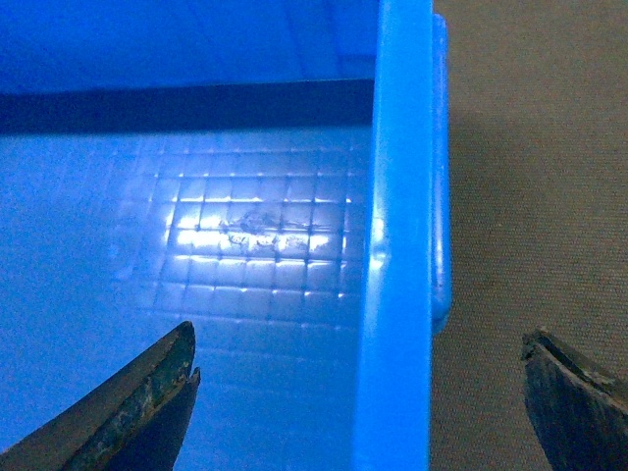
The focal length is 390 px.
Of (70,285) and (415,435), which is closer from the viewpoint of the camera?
(415,435)

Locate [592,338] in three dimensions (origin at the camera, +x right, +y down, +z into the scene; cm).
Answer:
(15.7, 5.5, 22.7)

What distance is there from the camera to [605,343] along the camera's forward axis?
22.5 cm

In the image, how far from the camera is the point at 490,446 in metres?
0.22

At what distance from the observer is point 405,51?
96mm

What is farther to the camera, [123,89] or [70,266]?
[123,89]

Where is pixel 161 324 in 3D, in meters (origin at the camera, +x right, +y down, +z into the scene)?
(-0.108, 0.054, 0.265)

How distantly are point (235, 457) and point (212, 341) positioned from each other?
0.07 metres

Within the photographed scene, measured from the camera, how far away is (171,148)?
12.27 inches

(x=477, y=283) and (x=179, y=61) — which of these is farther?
(x=179, y=61)

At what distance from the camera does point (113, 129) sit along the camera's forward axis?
32.9 centimetres

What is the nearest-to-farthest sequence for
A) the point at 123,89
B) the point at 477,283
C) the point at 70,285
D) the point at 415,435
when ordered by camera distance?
the point at 415,435 → the point at 477,283 → the point at 70,285 → the point at 123,89

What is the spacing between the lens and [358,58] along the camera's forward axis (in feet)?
0.91

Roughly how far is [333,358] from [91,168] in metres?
0.25

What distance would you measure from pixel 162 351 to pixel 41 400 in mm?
250

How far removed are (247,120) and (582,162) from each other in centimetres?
24.2

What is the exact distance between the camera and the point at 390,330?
7.9 cm

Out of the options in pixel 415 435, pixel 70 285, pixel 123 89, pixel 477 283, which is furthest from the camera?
pixel 123 89

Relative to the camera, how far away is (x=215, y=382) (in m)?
0.24

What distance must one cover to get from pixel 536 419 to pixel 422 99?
8.0 centimetres

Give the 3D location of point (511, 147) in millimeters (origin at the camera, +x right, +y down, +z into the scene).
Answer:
(136, -69, 279)

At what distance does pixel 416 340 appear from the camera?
7.9cm

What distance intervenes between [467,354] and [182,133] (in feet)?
0.87
